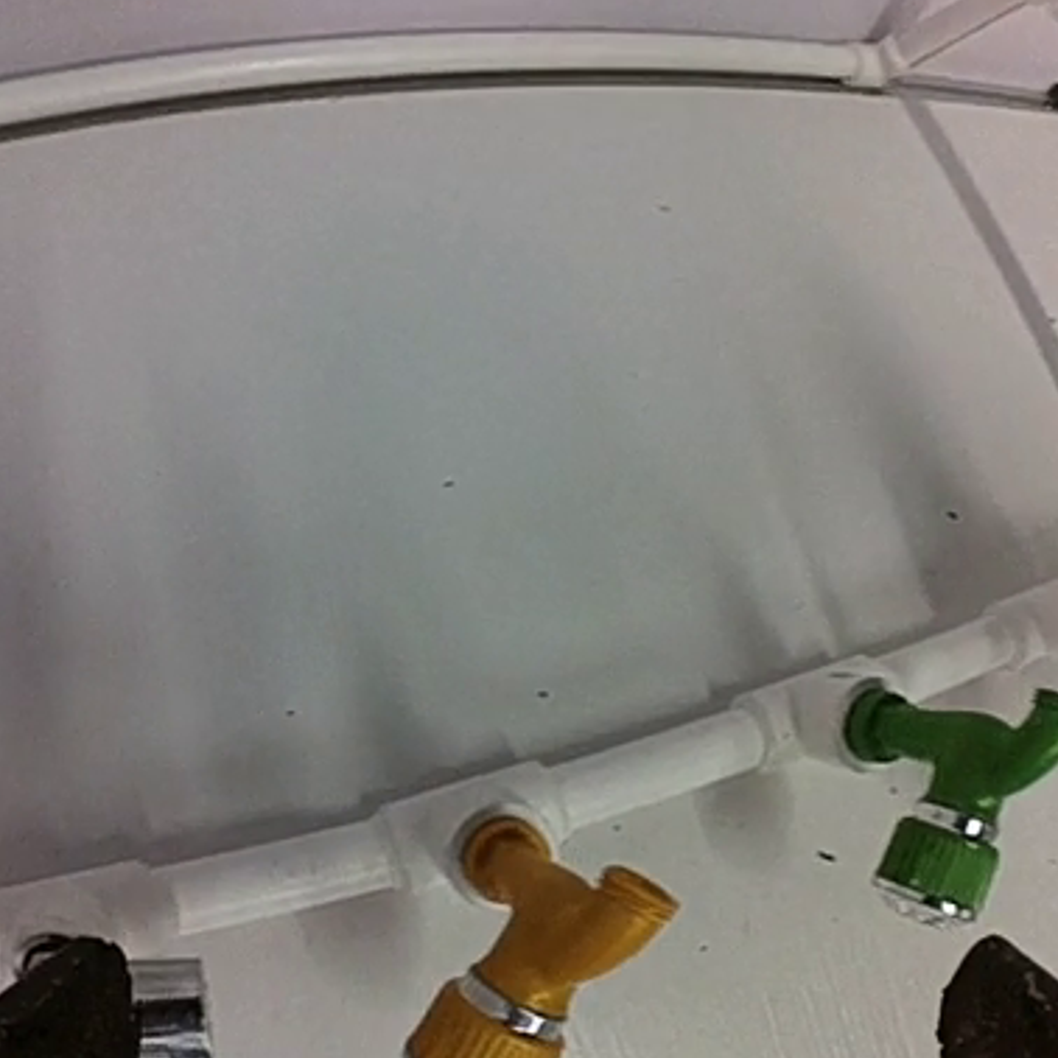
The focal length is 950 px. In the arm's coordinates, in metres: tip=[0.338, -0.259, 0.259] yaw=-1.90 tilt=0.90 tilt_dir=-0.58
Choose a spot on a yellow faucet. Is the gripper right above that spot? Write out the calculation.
Yellow faucet: at (488, 1048)
Where the gripper would land: (341, 933)
Error right in the image ≈ 0.028 m
Error up in the image ≈ -0.026 m
Image right, in the arm's axes = (cos(yaw), sin(yaw)) = (cos(-1.90), sin(-1.90)) = (-0.323, -0.946)
Image up, in the arm's axes = (-sin(yaw), cos(yaw)) = (0.946, -0.323)
Move = error right × image right + error up × image up = 0.028 × (-0.323, -0.946) + (-0.026) × (0.946, -0.323) = (-0.034, -0.018) m
Target = tip + move = (0.338, -0.259) + (-0.034, -0.018) = (0.304, -0.277) m
Length of the move = √((-0.034)² + (-0.018)²) = 0.038 m
Lined up (within 0.02 m)? 0.038 ≥ 0.02, so no
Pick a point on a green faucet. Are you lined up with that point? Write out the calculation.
Green faucet: at (941, 860)
Where the gripper would land: (341, 933)
Error right in the image ≈ 0.172 m
Error up in the image ≈ 0.019 m
Image right, in the arm's axes = (cos(yaw), sin(yaw)) = (cos(-1.90), sin(-1.90)) = (-0.323, -0.946)
Image up, in the arm's axes = (-sin(yaw), cos(yaw)) = (0.946, -0.323)
Move = error right × image right + error up × image up = 0.172 × (-0.323, -0.946) + 0.019 × (0.946, -0.323) = (-0.038, -0.169) m
Target = tip + move = (0.338, -0.259) + (-0.038, -0.169) = (0.300, -0.428) m
Length of the move = √((-0.038)² + (-0.169)²) = 0.173 m
Lined up (within 0.02 m)? 0.173 ≥ 0.02, so no
